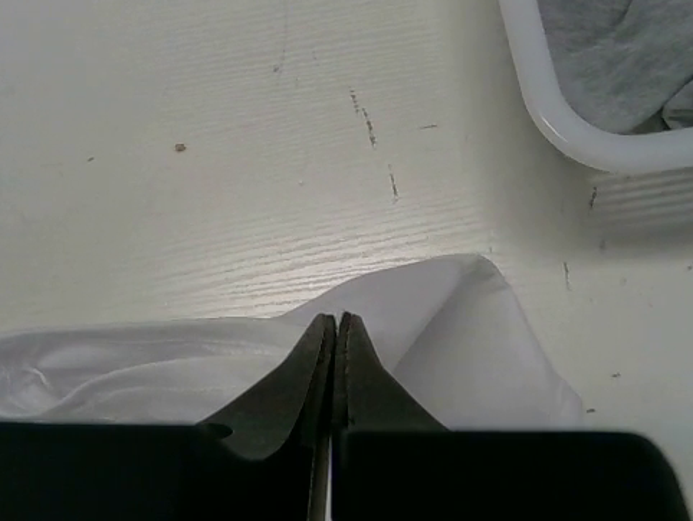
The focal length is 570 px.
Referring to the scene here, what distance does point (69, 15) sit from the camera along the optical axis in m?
0.36

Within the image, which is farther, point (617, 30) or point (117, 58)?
point (117, 58)

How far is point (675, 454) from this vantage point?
0.27 m

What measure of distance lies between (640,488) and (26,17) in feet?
1.42

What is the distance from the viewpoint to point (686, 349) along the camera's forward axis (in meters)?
0.28

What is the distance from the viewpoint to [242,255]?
0.32 meters

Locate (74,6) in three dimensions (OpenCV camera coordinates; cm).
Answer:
(-17.3, -16.1, 36.1)

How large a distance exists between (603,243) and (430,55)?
14.3 cm

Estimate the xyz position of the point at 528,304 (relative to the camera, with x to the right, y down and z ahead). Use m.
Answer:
(0.095, 0.023, 0.290)

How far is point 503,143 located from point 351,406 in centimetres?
25.3

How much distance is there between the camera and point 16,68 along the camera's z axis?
35.8 centimetres

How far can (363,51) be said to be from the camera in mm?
329

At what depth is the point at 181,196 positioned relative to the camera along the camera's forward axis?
327mm

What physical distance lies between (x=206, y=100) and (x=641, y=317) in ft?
0.89

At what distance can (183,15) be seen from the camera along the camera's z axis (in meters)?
0.35

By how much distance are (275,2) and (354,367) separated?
30.0cm

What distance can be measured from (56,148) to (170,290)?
0.12 meters

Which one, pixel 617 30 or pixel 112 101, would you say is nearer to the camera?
pixel 617 30

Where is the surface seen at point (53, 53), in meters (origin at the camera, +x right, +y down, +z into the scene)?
(-0.183, -0.129, 0.356)

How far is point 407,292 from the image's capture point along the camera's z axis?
0.982 feet

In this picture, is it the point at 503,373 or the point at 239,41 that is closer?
the point at 503,373
